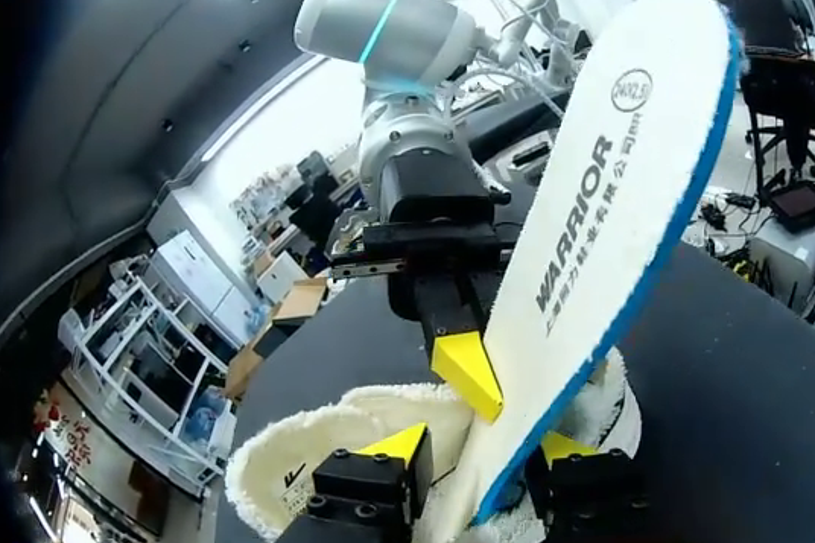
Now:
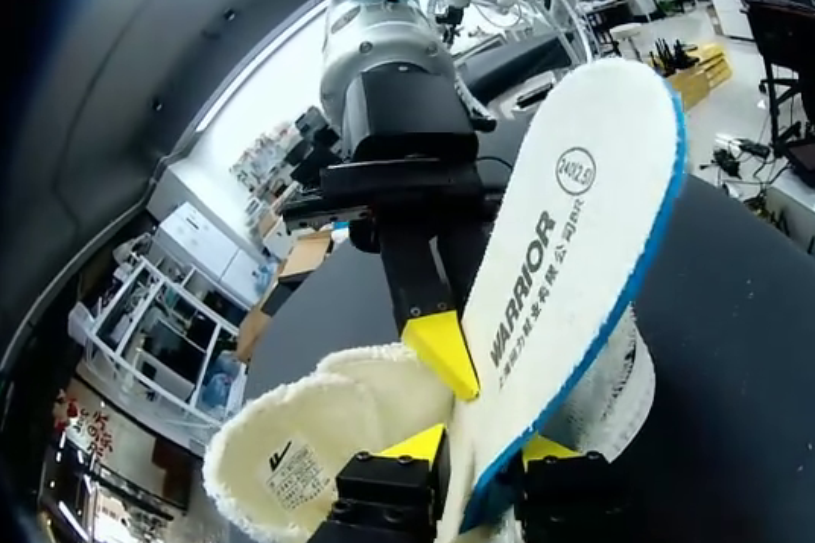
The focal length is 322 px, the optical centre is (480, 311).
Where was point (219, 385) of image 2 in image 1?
[203, 419]
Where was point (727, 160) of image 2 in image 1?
[714, 214]
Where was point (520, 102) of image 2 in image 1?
[516, 160]
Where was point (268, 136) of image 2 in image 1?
[270, 176]
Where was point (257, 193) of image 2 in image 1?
[255, 233]
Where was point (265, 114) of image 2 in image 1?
[269, 153]
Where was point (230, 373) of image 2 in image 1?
[215, 409]
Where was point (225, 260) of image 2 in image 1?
[219, 296]
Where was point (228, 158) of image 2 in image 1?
[230, 193]
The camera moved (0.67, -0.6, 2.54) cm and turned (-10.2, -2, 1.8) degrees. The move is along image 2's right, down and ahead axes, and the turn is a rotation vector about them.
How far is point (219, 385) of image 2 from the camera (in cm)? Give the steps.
Same point in image 1: (203, 419)
Lens distortion: too large to triangulate
Depth by eye: about 225.8 cm
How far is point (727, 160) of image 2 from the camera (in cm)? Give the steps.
Same point in image 1: (714, 214)
Lens distortion: too large to triangulate
Depth by eye: about 101.3 cm
